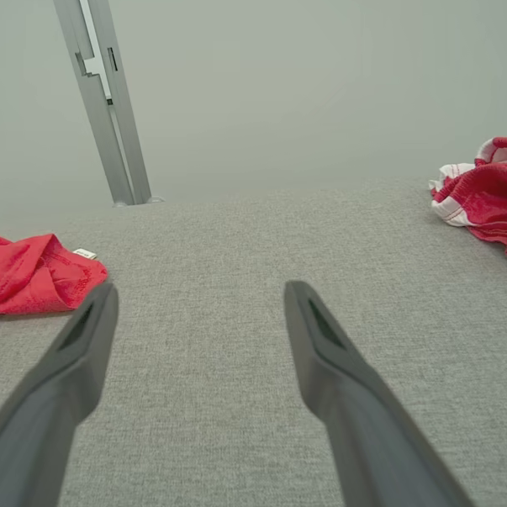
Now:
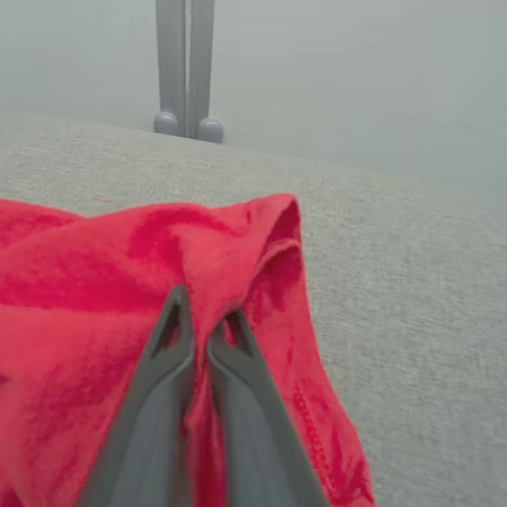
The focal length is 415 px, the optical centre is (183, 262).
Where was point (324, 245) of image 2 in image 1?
[236, 228]
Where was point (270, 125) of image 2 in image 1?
[200, 190]
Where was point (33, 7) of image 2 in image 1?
[0, 152]
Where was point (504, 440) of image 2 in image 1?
[345, 277]
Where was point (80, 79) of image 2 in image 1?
[46, 195]
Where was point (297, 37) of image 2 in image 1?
[198, 125]
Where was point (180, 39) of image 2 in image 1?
[116, 147]
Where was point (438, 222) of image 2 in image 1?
[304, 200]
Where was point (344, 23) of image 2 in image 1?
[227, 107]
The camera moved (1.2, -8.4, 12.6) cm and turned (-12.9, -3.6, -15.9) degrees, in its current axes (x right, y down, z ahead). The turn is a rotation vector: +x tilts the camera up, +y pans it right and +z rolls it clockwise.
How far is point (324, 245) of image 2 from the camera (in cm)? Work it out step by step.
Same point in image 1: (236, 228)
Lens distortion: small
Without the rotation = (236, 228) rotated by (12.9, 3.6, 15.9) degrees = (286, 152)
Disparity in y = 152 − 245 = -93 px
Pixels from centre = 152 − 262 = -110 px
Depth = (focal length × move down − pixels from centre × move ahead) ÷ disparity = (415 × (-8.4) − (-110) × 12.6) ÷ (-93) = (-3486 − (-1386)) ÷ (-93) = -2100 ÷ (-93) = 22.6 cm
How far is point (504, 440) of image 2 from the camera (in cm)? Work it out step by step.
Same point in image 1: (345, 277)
Lens distortion: too large to triangulate
Depth ≈ 14.7 cm
